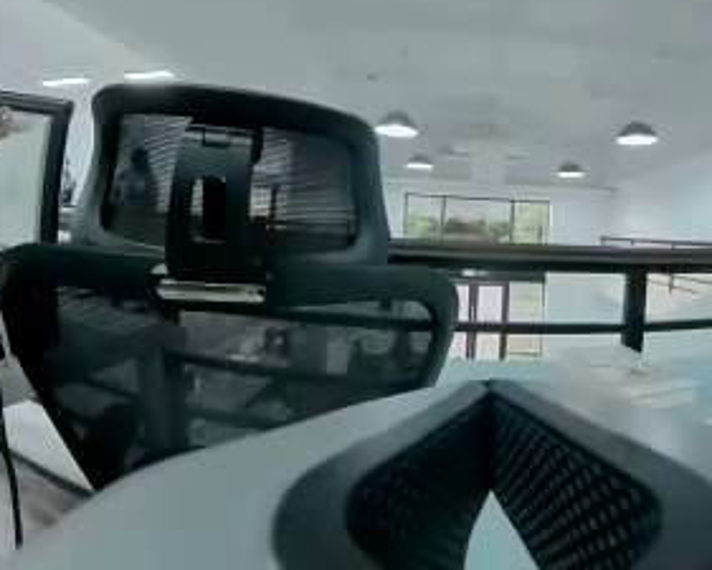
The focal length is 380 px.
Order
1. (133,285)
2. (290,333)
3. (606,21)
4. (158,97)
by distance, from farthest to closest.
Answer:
(606,21) → (290,333) → (133,285) → (158,97)

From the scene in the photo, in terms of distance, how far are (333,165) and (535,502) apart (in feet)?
1.137

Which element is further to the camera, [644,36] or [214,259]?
[644,36]

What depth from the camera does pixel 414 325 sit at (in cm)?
43.7

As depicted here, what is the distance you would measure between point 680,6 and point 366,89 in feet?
13.875

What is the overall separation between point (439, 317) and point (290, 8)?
489.0 cm

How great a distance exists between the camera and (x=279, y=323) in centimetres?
40.1

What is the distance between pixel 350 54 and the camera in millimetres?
4687

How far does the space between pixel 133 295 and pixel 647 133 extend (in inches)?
196.96

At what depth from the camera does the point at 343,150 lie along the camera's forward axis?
378 millimetres

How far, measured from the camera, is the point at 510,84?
434.0cm

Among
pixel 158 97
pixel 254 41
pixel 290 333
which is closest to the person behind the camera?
pixel 158 97

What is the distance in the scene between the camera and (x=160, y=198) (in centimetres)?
32.5

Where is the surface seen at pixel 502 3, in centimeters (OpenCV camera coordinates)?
(142.7, -302.2, 318.7)

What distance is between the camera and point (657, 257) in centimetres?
86.3

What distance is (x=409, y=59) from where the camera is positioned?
449.3cm

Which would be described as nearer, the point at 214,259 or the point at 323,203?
the point at 214,259

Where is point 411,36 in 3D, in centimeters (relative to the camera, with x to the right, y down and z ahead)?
(54.2, -306.2, 411.4)

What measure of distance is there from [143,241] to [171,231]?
1.97 inches

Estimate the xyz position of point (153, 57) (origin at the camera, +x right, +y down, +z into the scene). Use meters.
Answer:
(-1.903, -1.855, 3.012)

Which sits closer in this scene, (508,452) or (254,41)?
(508,452)

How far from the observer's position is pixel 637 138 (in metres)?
3.476

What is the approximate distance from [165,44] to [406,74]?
9.948 feet
